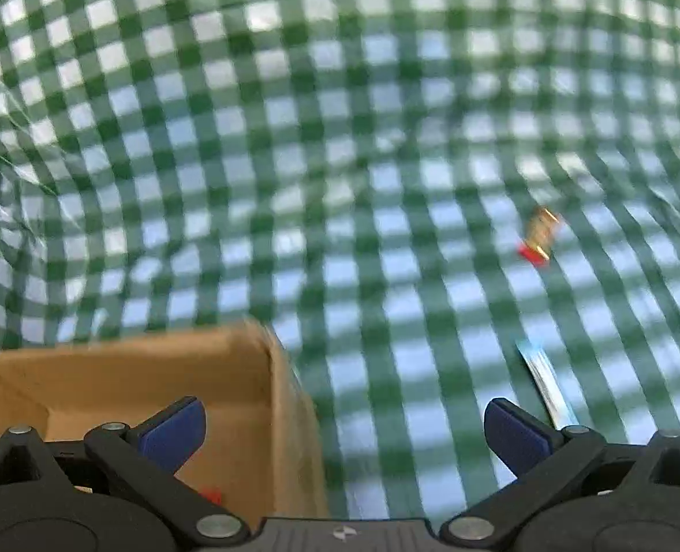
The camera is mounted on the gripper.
In terms of distance from the camera, does pixel (26,449) exceed pixel (331,361)? no
Which object has the greater depth, pixel (556,208) or pixel (116,352)? pixel (556,208)
how far between pixel (481,156) and pixel (629,33)
(in cm) Round it. approximately 29 cm
From where the camera is, is pixel (464,504) the more distant one compared to pixel (481,156)? no
